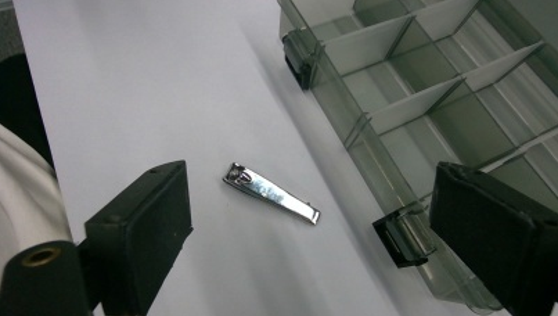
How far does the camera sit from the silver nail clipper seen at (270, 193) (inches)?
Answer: About 6.5 in.
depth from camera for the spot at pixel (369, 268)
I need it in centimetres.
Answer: About 16.2 cm.
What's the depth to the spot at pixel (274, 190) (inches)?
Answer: About 6.5 in.
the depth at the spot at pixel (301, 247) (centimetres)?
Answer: About 16.4 cm.
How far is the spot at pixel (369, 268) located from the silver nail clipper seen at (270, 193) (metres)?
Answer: About 0.067 m.
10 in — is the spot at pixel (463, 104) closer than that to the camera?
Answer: Yep.
